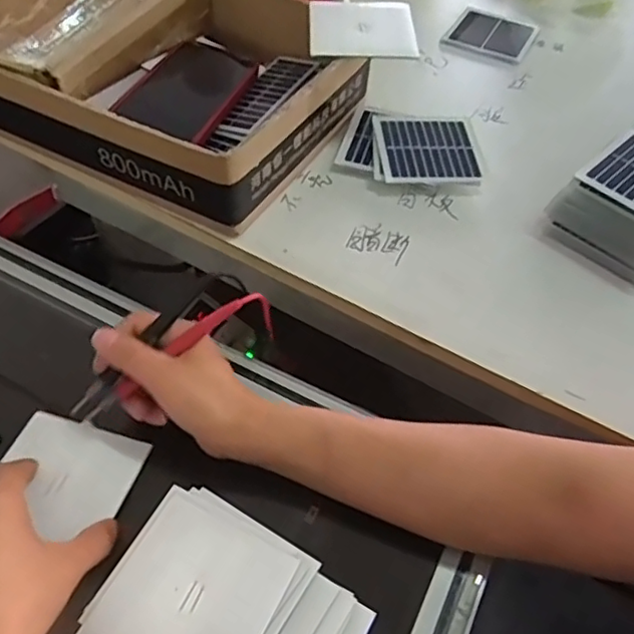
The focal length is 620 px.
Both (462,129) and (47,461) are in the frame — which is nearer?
(47,461)

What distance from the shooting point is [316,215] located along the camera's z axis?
19.61 inches

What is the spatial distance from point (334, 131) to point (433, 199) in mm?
123

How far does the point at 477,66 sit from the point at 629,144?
0.736 ft

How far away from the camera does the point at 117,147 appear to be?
0.466m

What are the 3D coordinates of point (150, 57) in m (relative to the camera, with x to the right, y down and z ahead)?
(-0.153, -0.240, 0.574)

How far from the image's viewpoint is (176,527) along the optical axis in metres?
0.371

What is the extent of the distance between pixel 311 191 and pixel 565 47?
38.2cm

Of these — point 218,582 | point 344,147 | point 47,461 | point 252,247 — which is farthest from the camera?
point 344,147

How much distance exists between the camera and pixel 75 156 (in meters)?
0.510

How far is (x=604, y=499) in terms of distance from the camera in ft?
1.102

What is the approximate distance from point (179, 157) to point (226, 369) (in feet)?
0.511

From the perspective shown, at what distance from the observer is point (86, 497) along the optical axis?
399 mm

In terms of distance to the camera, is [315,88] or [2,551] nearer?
[2,551]

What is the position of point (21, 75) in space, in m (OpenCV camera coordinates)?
(-0.226, -0.185, 0.476)

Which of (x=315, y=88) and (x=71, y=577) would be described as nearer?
(x=71, y=577)

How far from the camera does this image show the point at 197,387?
39.0 centimetres

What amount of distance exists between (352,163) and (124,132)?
18.6 cm

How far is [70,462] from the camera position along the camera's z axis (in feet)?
1.364

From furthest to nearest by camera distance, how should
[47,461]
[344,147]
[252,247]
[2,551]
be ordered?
[344,147]
[252,247]
[47,461]
[2,551]

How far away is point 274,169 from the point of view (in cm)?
48.5

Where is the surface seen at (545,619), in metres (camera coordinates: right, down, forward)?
(0.217, 0.288, 0.591)
